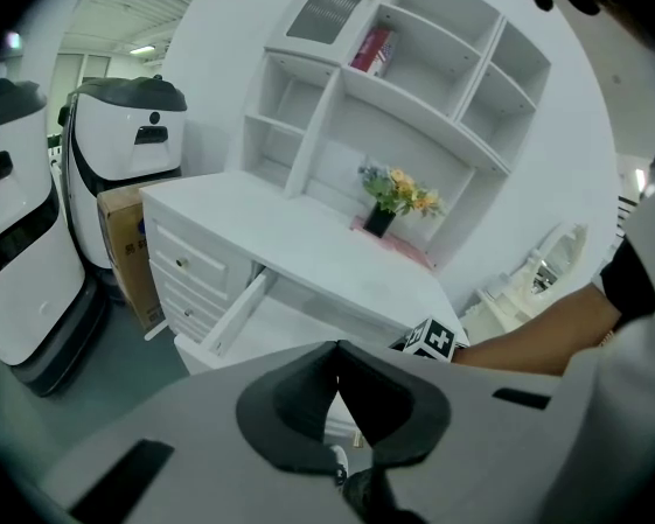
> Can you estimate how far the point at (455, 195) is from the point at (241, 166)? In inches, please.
It's about 40.2 in.
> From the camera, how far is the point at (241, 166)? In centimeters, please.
The depth is 68.2 cm.
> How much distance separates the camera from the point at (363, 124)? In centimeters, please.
Estimated at 65.7 cm.
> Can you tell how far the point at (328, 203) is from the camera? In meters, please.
The depth is 0.851 m.
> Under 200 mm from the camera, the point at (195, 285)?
no
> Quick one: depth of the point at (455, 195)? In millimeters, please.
716 mm, roughly.
